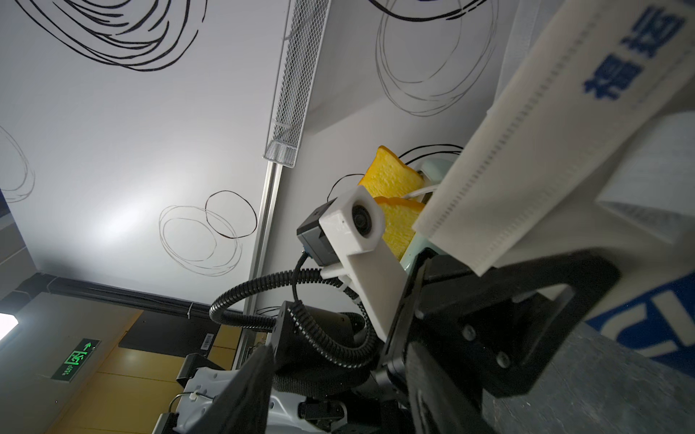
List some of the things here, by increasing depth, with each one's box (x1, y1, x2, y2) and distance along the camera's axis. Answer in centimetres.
- yellow sponge: [375, 197, 425, 260]; 32.0 cm
- yellow sponge: [359, 146, 424, 197]; 36.5 cm
- whiteboard: [263, 0, 518, 312]; 42.5 cm
- whiteboard: [0, 0, 288, 303]; 45.8 cm

